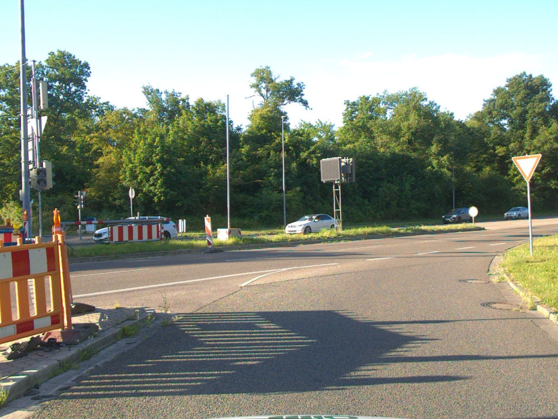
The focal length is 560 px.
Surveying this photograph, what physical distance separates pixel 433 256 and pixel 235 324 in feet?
38.8

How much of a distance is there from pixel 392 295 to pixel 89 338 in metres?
5.61

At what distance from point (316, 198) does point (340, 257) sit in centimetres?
4285

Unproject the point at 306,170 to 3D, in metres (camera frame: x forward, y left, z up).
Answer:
(60.73, -2.98, 3.97)

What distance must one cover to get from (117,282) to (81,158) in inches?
2213

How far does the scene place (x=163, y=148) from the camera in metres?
50.5

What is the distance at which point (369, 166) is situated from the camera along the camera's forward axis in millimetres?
67948

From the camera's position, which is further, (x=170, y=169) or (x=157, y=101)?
(x=157, y=101)

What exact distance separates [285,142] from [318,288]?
166 ft

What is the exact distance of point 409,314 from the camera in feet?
27.2

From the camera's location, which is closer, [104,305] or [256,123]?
[104,305]

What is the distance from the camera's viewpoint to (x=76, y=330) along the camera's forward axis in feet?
20.4

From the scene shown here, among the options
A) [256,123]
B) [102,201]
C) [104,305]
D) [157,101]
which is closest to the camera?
[104,305]

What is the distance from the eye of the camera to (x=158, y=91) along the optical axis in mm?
79691

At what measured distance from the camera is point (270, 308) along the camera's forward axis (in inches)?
343

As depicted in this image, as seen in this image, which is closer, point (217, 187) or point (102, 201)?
point (102, 201)

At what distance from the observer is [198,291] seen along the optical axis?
34.8 ft

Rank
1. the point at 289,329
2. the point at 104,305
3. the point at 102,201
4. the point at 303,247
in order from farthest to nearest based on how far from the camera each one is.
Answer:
the point at 102,201, the point at 303,247, the point at 104,305, the point at 289,329

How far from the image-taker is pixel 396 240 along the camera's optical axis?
26.6 m

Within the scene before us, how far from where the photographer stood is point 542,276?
11240mm

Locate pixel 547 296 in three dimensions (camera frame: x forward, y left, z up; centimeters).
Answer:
(904, -432, -134)

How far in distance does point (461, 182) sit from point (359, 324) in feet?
240

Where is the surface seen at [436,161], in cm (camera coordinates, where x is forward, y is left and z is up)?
(7143, -2009, 579)
